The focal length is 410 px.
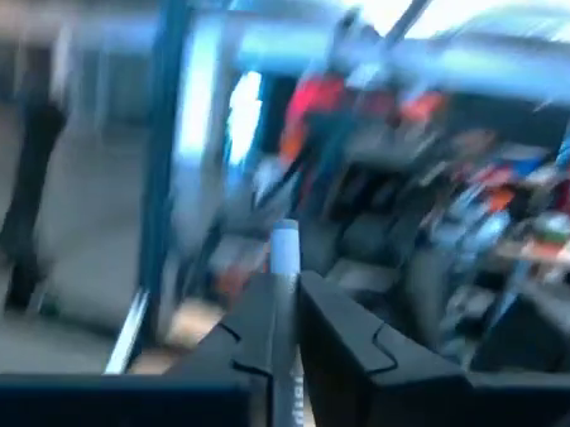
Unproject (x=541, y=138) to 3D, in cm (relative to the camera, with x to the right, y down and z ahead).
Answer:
(204.0, -60.2, 348.3)

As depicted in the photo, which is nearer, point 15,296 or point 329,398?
point 329,398

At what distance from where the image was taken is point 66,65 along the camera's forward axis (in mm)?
3859

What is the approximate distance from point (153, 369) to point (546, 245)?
221.1cm

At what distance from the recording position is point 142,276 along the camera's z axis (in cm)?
62.2

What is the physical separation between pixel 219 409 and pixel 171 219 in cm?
58.9

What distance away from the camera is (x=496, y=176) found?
2166 millimetres

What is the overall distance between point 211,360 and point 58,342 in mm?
716

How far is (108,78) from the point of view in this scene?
4000 mm

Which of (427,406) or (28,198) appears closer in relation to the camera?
(427,406)

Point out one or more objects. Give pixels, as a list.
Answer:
- thin grey stick (282, 258)

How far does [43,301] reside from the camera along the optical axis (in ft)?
2.26

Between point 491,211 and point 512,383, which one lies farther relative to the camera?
point 491,211

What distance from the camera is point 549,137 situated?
11.427 feet

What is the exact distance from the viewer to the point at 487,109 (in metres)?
3.49

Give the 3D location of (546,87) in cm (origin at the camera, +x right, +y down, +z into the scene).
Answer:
(207.9, -100.7, 349.0)

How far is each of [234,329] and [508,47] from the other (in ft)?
13.29

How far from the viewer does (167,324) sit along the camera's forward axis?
2.351ft
